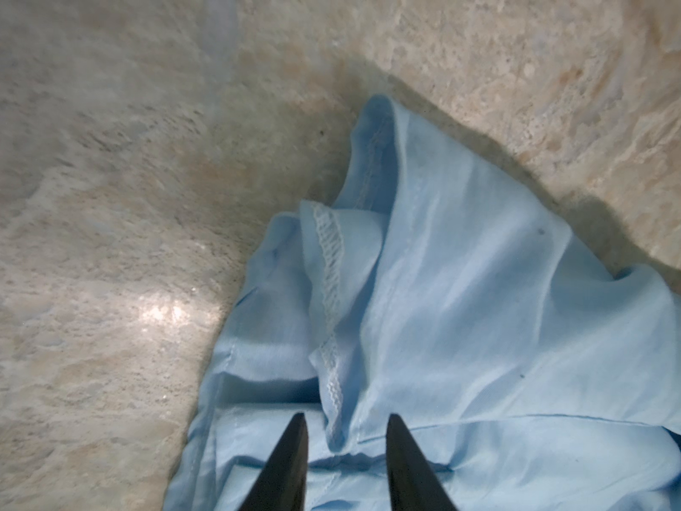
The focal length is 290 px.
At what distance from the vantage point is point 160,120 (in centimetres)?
8.6

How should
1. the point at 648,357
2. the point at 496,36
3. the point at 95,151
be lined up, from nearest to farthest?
the point at 95,151 → the point at 496,36 → the point at 648,357

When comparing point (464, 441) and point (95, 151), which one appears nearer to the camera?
point (95, 151)

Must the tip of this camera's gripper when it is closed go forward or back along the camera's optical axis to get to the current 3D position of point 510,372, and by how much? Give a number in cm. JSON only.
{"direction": "forward", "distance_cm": 2.0}

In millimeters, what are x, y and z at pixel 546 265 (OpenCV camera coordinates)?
(80, 4, 110)

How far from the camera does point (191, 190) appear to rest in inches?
3.71

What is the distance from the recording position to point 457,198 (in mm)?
97

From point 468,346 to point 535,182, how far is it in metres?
0.081

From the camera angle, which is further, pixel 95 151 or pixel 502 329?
pixel 502 329

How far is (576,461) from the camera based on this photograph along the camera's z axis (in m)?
0.160

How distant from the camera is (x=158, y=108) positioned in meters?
0.085

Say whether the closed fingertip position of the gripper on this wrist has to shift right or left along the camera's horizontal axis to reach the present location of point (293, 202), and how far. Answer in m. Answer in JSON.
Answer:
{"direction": "left", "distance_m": 0.018}

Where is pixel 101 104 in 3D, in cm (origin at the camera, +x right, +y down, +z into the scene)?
(-6.6, -3.9, 8.1)

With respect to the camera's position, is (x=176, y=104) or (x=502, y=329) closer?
(x=176, y=104)

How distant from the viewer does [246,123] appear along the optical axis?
9.2 cm

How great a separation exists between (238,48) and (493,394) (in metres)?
0.147

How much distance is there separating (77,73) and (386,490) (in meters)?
0.199

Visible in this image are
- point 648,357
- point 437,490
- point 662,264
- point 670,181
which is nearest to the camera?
point 437,490

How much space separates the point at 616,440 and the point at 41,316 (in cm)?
27.9

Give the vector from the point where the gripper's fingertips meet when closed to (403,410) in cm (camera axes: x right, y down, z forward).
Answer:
(2.4, 0.4, 1.7)

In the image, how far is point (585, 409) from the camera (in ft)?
0.436

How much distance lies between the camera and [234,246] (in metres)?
0.104

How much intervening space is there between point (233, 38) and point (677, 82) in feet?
0.663

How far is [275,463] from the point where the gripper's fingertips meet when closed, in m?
0.029

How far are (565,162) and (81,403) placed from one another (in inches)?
8.91

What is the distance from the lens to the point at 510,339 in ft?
0.361

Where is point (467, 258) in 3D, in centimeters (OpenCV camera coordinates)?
(4.5, 0.1, 10.1)
